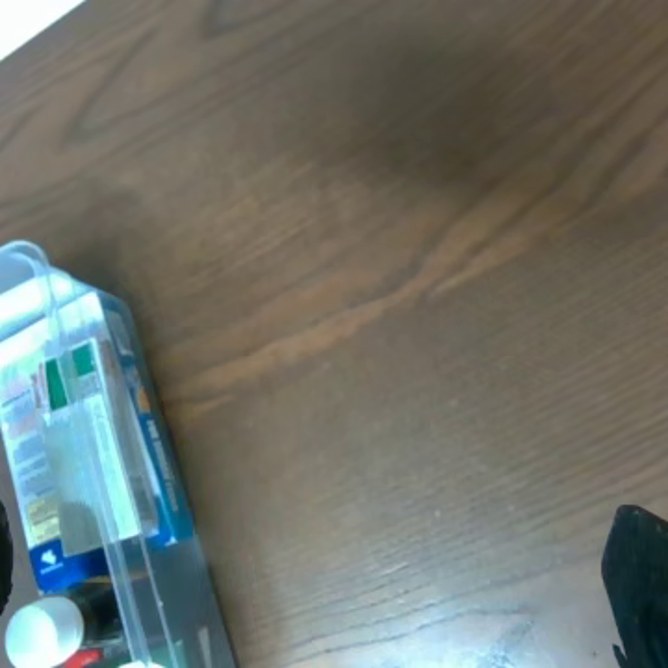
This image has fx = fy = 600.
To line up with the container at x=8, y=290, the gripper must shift left.
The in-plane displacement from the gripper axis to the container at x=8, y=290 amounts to 184 mm left and 58 mm down.
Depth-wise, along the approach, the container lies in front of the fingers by 271 mm.
